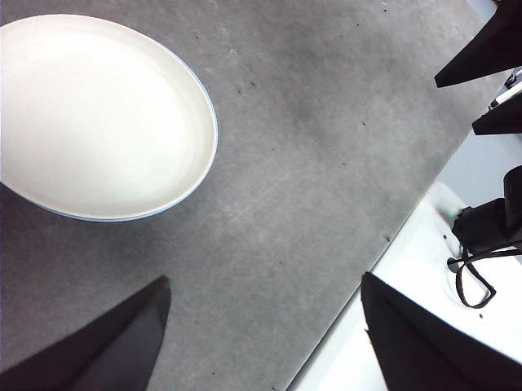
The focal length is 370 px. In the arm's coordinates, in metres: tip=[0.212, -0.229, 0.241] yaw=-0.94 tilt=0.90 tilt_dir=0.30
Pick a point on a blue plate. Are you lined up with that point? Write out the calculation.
Blue plate: at (114, 219)
Going straight down, the gripper lands at: (166, 348)
Gap right in the image ~ -0.058 m
Gap up in the image ~ 0.087 m
Image right, in the arm's axes = (cos(yaw), sin(yaw)) = (cos(-0.94), sin(-0.94)) = (0.590, -0.808)
Image up, in the arm's axes = (-sin(yaw), cos(yaw)) = (0.808, 0.590)
Move = gap right * image right + gap up * image up = -0.058 * (0.590, -0.808) + 0.087 * (0.808, 0.590) = (0.036, 0.098) m
Goal = tip + move = (0.212, -0.229) + (0.036, 0.098) = (0.248, -0.131) m
Distance to move = sqrt(0.036**2 + 0.098**2) = 0.104 m
Lined up (within 0.02 m)? 0.104 >= 0.02, so no
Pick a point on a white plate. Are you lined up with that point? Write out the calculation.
White plate: at (97, 114)
Going straight down, the gripper lands at: (166, 348)
Gap right in the image ~ -0.091 m
Gap up in the image ~ 0.196 m
Image right, in the arm's axes = (cos(yaw), sin(yaw)) = (cos(-0.94), sin(-0.94)) = (0.590, -0.808)
Image up, in the arm's axes = (-sin(yaw), cos(yaw)) = (0.808, 0.590)
Move = gap right * image right + gap up * image up = -0.091 * (0.590, -0.808) + 0.196 * (0.808, 0.590) = (0.105, 0.189) m
Goal = tip + move = (0.212, -0.229) + (0.105, 0.189) = (0.317, -0.040) m
Distance to move = sqrt(0.105**2 + 0.189**2) = 0.216 m
Lined up (within 0.02 m)? 0.216 >= 0.02, so no
